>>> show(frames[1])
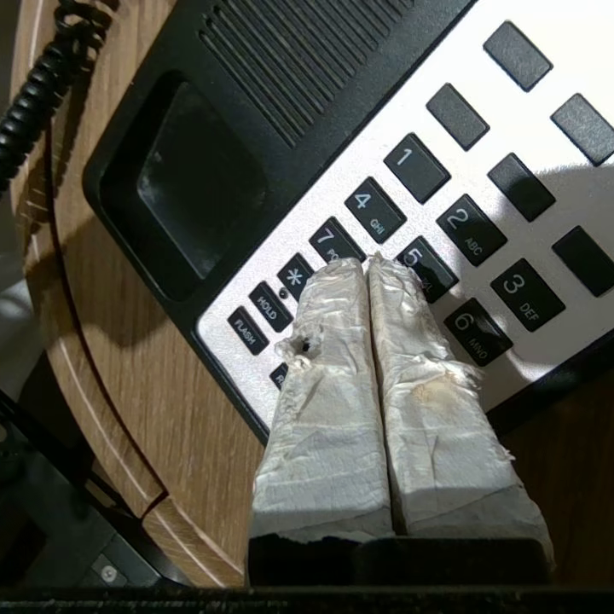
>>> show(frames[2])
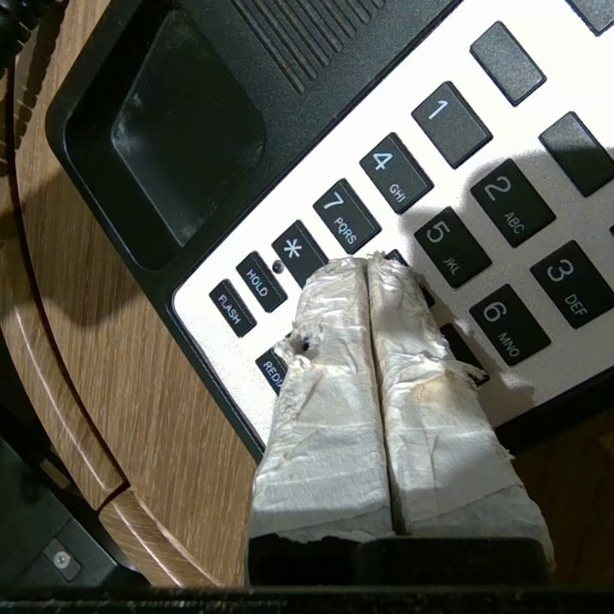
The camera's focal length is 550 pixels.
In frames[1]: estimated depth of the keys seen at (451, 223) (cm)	12.9
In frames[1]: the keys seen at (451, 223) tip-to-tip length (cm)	1.5
